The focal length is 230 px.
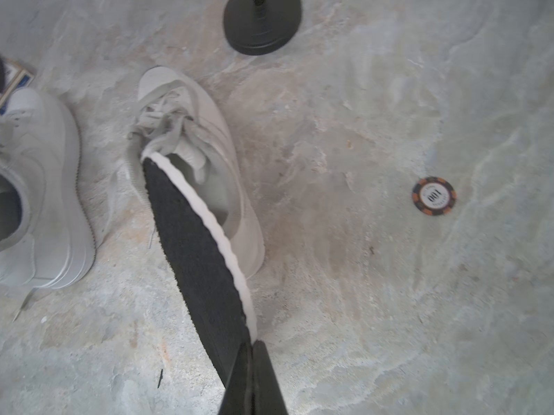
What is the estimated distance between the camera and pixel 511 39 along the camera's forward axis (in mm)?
322

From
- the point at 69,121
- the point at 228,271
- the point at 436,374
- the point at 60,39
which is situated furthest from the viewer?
the point at 60,39

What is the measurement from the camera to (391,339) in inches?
9.56

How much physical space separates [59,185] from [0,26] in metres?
0.459

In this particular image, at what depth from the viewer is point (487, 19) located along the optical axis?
33.2cm

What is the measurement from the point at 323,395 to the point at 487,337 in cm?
16.3

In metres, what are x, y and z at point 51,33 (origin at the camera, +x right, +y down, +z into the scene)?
(-0.428, -0.308, 0.411)

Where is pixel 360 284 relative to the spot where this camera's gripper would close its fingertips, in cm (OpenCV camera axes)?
(9.8, 2.3, 16.7)

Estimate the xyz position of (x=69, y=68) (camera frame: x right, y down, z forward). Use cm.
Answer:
(-36.7, -22.9, 38.2)

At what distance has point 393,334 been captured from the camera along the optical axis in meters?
0.244

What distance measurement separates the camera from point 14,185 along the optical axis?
0.216m

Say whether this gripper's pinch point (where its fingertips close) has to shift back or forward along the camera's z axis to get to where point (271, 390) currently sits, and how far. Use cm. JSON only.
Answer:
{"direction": "back", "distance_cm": 2.6}

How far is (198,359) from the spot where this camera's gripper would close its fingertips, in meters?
0.202

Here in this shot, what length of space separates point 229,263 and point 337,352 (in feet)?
0.695

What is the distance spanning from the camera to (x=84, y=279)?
28.1cm

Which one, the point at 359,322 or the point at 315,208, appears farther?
the point at 315,208

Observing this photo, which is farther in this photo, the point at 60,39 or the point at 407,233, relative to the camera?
the point at 60,39

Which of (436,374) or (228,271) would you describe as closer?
(228,271)

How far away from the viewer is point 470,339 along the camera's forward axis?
0.240 metres

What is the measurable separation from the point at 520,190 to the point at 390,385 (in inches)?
9.04

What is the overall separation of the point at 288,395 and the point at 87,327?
257 mm

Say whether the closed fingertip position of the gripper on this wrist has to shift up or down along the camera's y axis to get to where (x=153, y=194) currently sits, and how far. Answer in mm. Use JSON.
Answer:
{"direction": "up", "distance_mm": 62}

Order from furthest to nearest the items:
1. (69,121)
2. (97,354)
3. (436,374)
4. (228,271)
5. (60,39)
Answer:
1. (60,39)
2. (69,121)
3. (97,354)
4. (436,374)
5. (228,271)

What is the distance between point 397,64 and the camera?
0.327 metres

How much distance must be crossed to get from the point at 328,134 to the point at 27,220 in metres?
0.351

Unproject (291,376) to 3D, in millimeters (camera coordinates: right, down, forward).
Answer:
(13, 165, 238)

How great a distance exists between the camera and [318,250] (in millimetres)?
271
